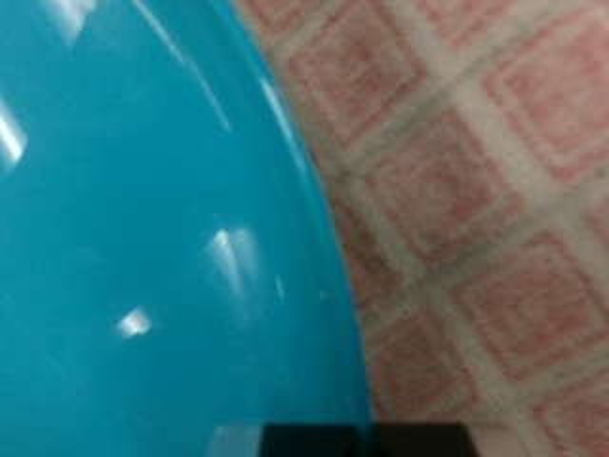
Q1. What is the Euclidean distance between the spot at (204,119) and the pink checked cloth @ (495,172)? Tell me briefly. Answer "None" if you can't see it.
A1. The estimated distance from the pink checked cloth @ (495,172) to the spot at (204,119) is 4.7 centimetres.

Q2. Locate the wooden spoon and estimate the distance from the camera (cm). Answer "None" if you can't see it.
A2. None

